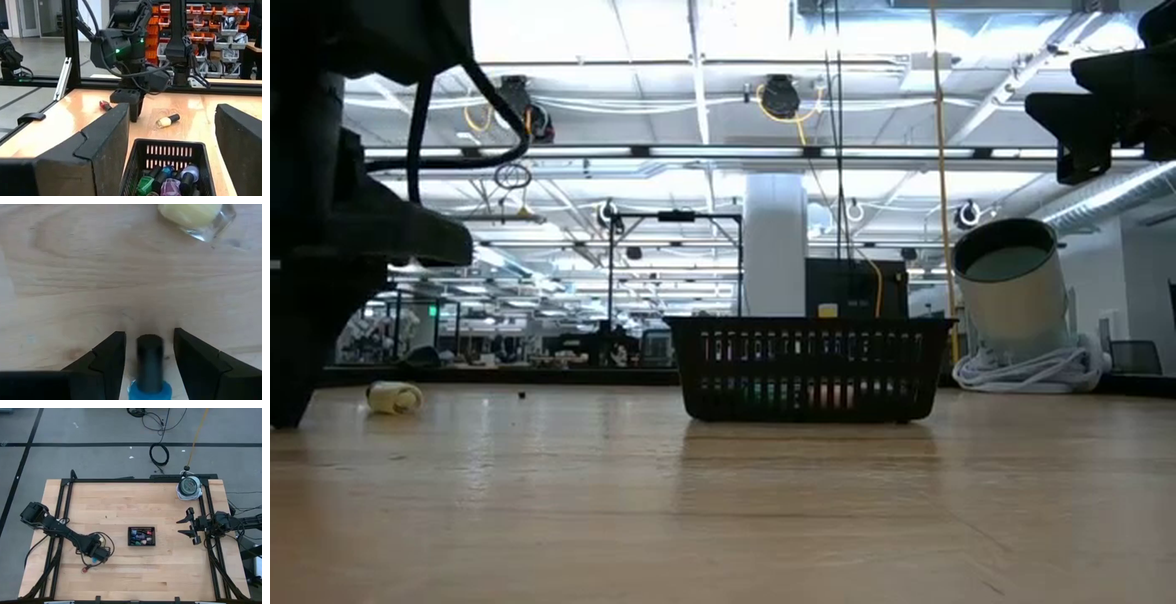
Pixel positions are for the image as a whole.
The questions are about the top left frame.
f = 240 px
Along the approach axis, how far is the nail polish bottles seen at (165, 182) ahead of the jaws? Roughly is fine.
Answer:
16 cm
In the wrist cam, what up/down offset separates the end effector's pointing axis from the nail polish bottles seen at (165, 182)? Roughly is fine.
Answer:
21 cm down
